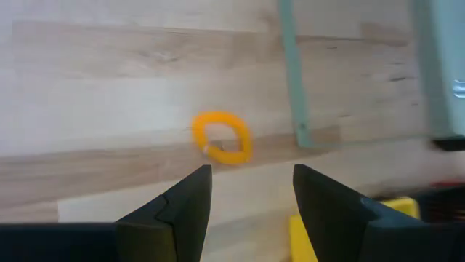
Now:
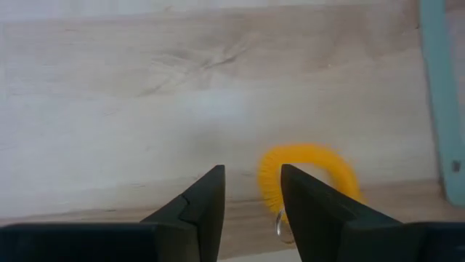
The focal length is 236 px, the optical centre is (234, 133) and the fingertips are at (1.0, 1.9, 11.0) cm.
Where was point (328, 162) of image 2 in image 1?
[234, 123]
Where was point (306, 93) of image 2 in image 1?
[220, 83]
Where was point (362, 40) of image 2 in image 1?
[252, 54]
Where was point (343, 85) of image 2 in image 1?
[241, 79]
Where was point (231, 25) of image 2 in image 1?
[176, 38]
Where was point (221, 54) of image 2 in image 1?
[169, 55]
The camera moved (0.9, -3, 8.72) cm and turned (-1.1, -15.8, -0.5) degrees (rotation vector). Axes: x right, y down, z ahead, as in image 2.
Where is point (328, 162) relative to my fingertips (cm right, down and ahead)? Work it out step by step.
In image 1: (234, 123)
Lens distortion: small
Without the rotation = (234, 123) rotated by (1.1, 15.8, 0.5) degrees = (301, 118)
Parallax in y = 118 - 162 = -44 px
Pixels from centre = 118 - 133 = -15 px
Depth = (focal length * move down - pixels from centre * move ahead) / parallax = (236 * (-3) - (-15) * 8.72) / (-44) = (-708 - (-130.8)) / (-44) = -577.2 / (-44) = 13.1 cm
Right of the camera = (x - centre x) * depth / focal length = (328 - 234) * 13.1 / 236 = 5.2 cm
Down from the camera = (y - centre y) * depth / focal length = (162 - 133) * 13.1 / 236 = 1.6 cm
Offset = (right, down, depth) - fingertips = (5.2, 1.6, 13.1) - (1.0, 1.9, 11.0) = (4.2, -0.3, 2.1) cm
Would the fingertips close on that exact spot? no
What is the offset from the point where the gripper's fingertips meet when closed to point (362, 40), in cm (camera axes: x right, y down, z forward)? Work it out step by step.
In image 1: (252, 54)
Lens distortion: small
Without the rotation = (252, 54) rotated by (1.1, 15.8, 0.5) degrees = (322, 44)
Parallax in x = 322 - 362 = -40 px
Pixels from centre = 322 - 234 = 88 px
Depth = (focal length * move right - pixels from centre * move ahead) / parallax = (236 * 0.9 - 88 * 8.72) / (-40) = (212.4 - 767.36) / (-40) = -554.96 / (-40) = 13.9 cm
Right of the camera ≈ 7.7 cm
Down from the camera ≈ -5.5 cm
Offset = (right, down, depth) - fingertips = (7.7, -5.5, 13.9) - (1.0, 1.9, 11.0) = (6.7, -7.4, 2.9) cm
Would the fingertips close on that exact spot? no
